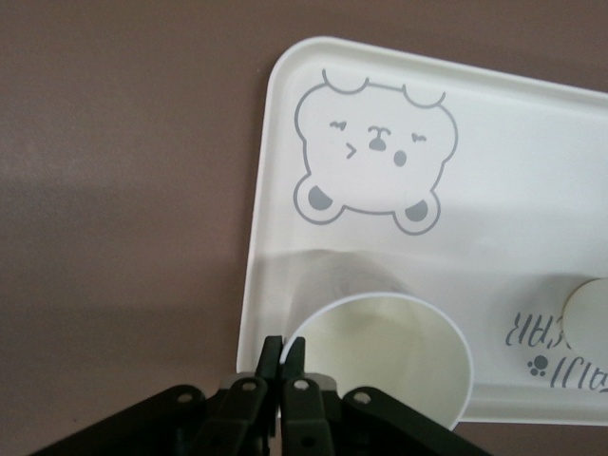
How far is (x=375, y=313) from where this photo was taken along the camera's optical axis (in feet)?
0.751

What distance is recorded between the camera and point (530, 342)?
0.252 meters

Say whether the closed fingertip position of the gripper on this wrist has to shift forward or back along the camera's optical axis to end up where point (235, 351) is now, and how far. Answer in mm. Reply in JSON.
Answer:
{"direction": "forward", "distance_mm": 59}

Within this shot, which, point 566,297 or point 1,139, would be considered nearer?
point 1,139

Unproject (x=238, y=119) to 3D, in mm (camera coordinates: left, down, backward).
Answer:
(39, -65, -212)

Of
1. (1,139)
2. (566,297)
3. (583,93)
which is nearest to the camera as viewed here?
(1,139)

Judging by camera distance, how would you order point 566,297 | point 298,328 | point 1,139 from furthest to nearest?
point 566,297 → point 1,139 → point 298,328

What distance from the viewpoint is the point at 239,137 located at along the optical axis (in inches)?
8.39

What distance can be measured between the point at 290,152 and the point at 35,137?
0.138 meters

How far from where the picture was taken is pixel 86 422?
0.702 ft

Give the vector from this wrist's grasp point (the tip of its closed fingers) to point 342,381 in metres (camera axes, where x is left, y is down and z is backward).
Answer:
(-0.030, 0.022, -0.043)

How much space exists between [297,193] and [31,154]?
0.146 meters

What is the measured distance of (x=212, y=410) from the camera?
11.1cm

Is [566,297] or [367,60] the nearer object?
[367,60]

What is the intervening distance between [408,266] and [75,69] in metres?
0.221

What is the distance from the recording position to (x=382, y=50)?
210mm

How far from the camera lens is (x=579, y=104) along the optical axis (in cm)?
23.7

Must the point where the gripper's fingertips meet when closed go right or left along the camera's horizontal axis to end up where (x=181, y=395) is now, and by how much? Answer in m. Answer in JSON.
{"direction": "left", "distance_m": 0.027}

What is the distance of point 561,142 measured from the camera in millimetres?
240

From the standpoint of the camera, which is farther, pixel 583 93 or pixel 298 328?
pixel 583 93

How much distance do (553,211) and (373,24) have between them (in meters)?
0.169

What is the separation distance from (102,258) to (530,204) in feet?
0.880

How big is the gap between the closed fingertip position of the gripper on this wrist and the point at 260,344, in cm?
5.6

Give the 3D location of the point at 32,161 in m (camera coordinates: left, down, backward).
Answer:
(0.149, -0.038, -0.198)

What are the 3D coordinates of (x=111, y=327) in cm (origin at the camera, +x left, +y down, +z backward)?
(11.3, 5.5, -21.1)

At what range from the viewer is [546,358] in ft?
0.836

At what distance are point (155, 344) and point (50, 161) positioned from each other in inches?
4.61
